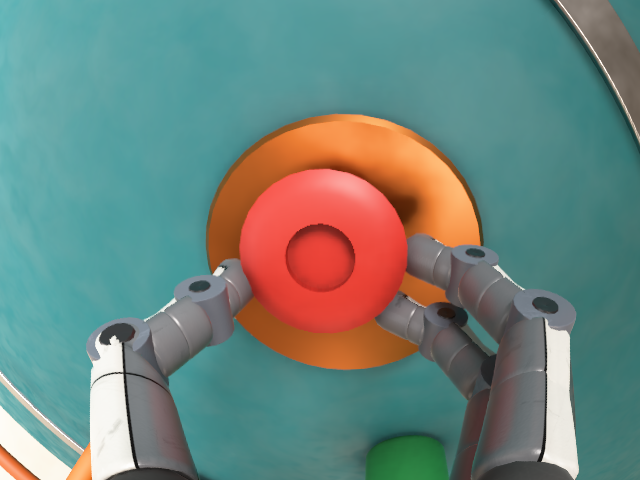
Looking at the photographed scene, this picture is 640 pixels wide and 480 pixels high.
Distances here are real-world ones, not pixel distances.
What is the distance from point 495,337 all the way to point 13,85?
0.303m

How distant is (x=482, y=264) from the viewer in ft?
0.296

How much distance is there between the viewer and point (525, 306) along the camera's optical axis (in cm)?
6.8

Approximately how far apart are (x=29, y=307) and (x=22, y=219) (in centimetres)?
9.7

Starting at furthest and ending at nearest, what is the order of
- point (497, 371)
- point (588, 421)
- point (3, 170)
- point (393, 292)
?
point (588, 421) > point (3, 170) > point (393, 292) > point (497, 371)

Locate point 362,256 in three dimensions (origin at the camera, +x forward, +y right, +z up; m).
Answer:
(0.110, 0.014, -0.005)

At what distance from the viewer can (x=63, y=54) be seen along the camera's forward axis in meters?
0.136

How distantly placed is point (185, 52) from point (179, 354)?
135 millimetres

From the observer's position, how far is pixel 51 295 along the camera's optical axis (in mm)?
210

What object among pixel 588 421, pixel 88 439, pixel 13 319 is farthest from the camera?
pixel 88 439

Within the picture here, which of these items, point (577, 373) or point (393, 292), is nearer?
point (393, 292)

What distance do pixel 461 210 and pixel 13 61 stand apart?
302 mm

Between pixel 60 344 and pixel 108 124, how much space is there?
0.726 feet

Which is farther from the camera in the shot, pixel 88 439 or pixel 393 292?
pixel 88 439

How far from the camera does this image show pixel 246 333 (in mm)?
194

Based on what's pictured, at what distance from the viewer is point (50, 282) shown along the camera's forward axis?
8.05 inches

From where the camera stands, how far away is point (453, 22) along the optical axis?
0.118 meters

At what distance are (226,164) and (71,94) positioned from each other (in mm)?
114

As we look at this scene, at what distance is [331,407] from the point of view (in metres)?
0.214

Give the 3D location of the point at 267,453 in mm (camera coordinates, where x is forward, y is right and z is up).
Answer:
(250, -46, -189)

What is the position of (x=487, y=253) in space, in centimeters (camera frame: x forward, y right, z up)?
(9.8, 5.4, -0.4)

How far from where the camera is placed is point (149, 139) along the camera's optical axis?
0.153 metres
